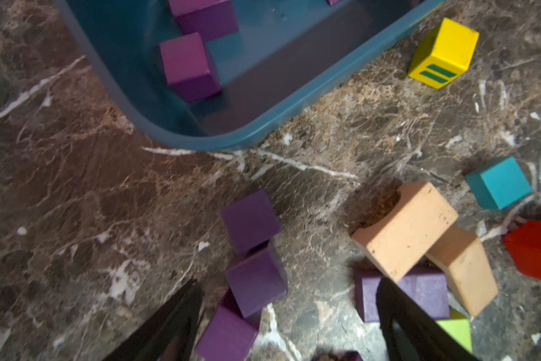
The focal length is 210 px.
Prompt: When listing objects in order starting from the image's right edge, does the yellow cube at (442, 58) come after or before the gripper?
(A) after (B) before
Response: B

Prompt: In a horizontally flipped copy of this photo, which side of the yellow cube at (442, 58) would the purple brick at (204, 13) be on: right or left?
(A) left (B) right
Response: B

